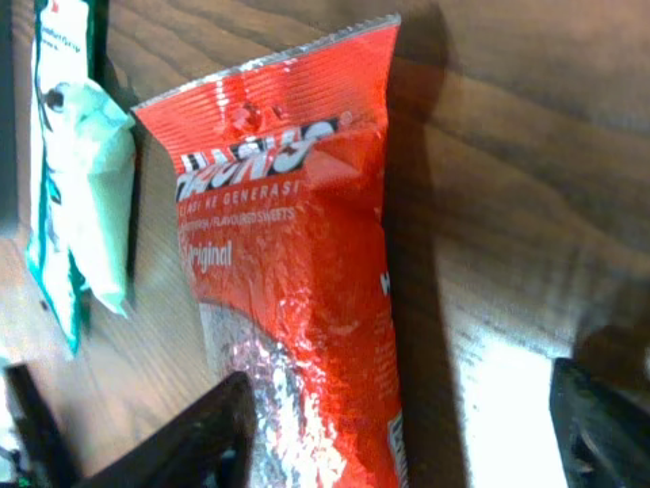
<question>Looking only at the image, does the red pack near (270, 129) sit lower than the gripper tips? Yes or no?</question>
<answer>no</answer>
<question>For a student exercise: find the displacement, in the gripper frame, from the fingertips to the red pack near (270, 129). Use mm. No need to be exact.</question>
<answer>left: 35 millimetres, up: 48 millimetres and forward: 56 millimetres</answer>
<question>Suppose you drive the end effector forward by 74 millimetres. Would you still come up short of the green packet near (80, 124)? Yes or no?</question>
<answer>yes</answer>
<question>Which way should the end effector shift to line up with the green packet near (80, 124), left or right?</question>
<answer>left</answer>
